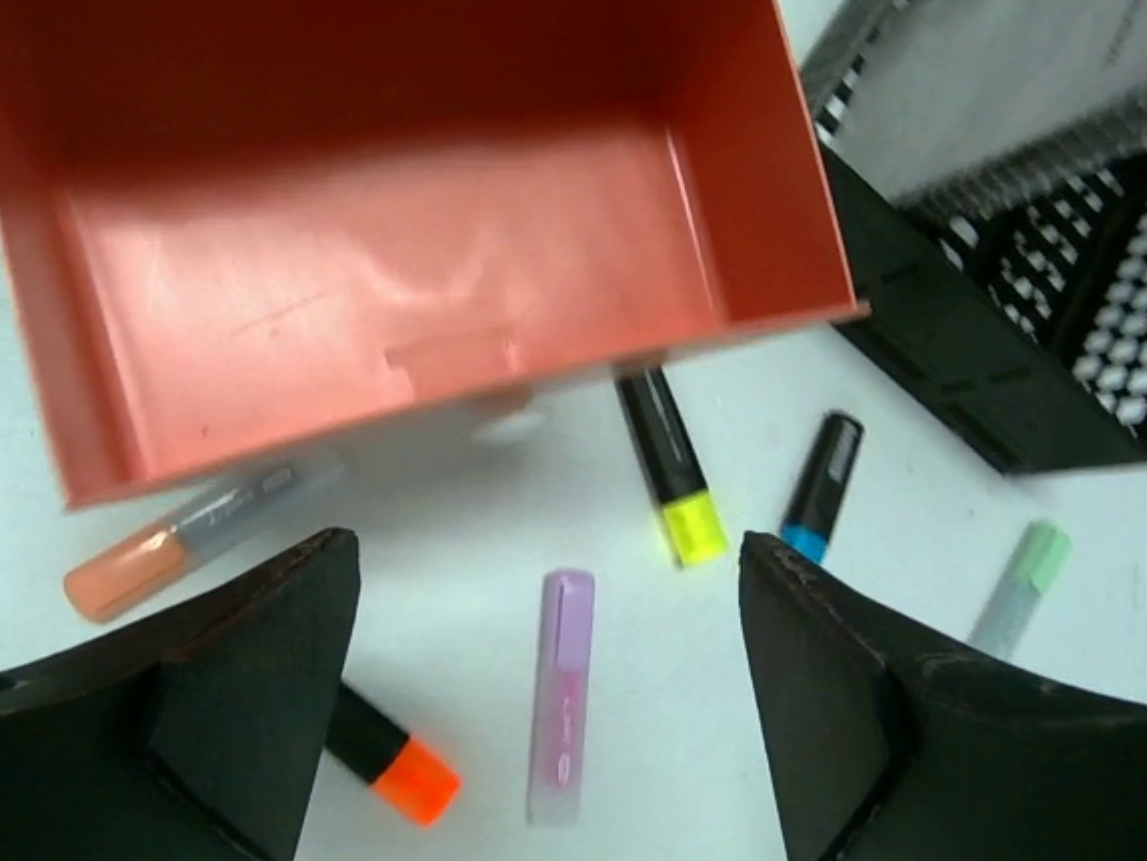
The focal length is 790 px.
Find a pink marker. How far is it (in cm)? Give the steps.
Location: (569, 587)
Edges: (551, 823), (571, 571)
Apparent span = √((571 - 551)² + (823 - 571)²) = 253 px
Real span ≈ 11.8 cm
Depth = focal length · real span / apparent span = 790 · 11.8 / 253 = 36.8 cm
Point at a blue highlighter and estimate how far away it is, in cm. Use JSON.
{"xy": [821, 487], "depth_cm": 42.4}
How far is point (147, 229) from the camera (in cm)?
20.2
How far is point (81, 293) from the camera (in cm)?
19.3
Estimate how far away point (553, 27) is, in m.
0.224
